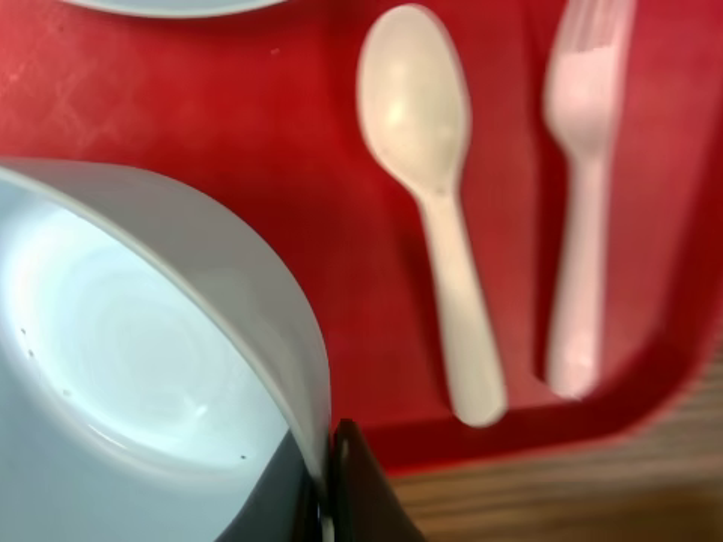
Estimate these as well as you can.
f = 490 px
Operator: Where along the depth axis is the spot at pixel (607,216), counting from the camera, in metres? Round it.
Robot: approx. 0.19 metres
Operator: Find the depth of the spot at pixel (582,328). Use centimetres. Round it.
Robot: approx. 20 centimetres
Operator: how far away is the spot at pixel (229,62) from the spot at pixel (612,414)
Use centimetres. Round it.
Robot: approx. 21 centimetres
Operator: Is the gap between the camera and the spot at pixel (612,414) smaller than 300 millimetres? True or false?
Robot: true
